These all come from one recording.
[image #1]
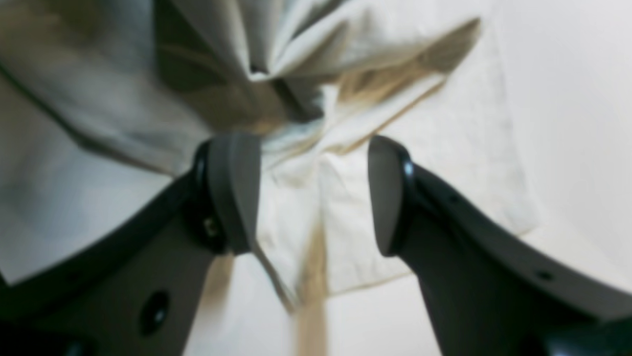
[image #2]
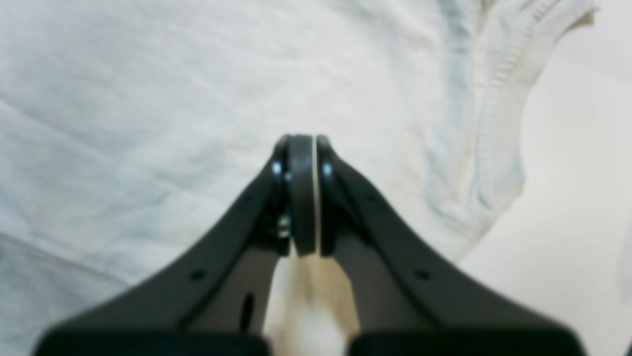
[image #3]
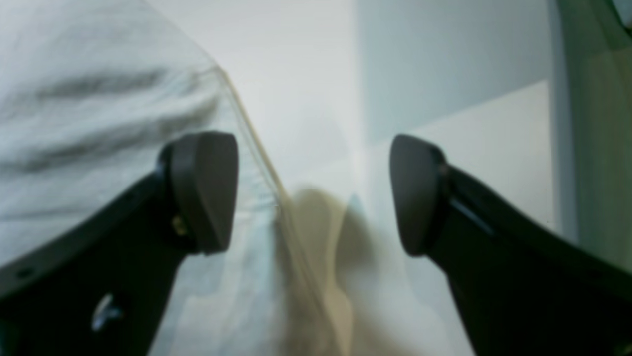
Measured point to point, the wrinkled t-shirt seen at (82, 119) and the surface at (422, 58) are 7.6 in apart.
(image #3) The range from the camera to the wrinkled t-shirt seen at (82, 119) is 6.1 in.
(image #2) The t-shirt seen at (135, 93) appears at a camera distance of 5.3 in.
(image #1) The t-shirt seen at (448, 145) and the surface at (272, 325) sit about 5.6 in from each other.
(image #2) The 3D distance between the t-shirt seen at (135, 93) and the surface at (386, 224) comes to 5.2 in.
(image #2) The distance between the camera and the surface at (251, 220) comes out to 2.9 in.
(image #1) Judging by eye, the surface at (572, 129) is 7.7 in from the camera.
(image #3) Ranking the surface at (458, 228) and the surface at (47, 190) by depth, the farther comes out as the surface at (47, 190).
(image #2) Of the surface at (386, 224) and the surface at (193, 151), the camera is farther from the surface at (193, 151).
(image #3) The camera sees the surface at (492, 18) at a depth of 6.7 in.
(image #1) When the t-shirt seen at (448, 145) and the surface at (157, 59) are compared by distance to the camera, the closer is the surface at (157, 59).
